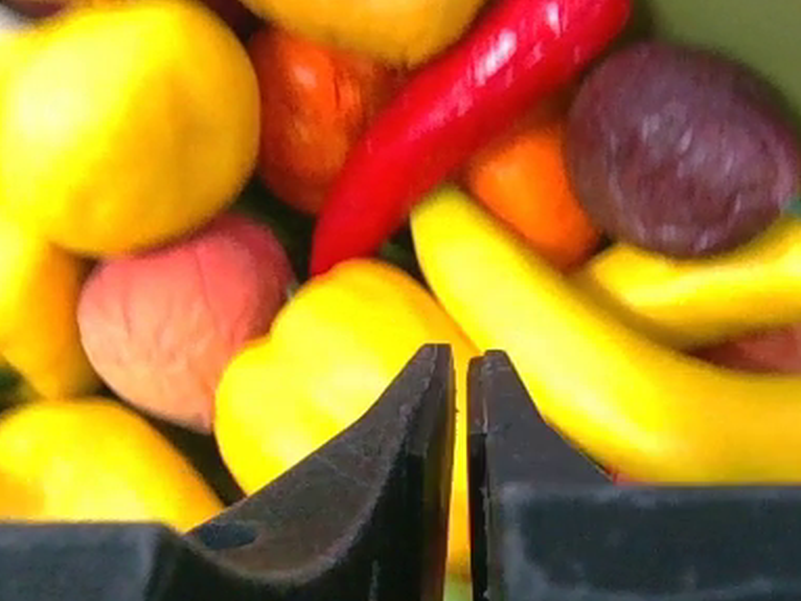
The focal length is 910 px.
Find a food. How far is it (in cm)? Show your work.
Position in the image: (116, 120)
Endpoints: (75, 10), (158, 243)
Apparent size = √((158 - 75)² + (243 - 10)²) = 247 px
Real size ≈ 6.5 cm
Depth = focal length · real size / apparent size = 910 · 6.5 / 247 = 23.9 cm
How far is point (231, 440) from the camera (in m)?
0.240
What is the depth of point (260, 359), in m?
0.241
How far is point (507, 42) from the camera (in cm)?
23.9
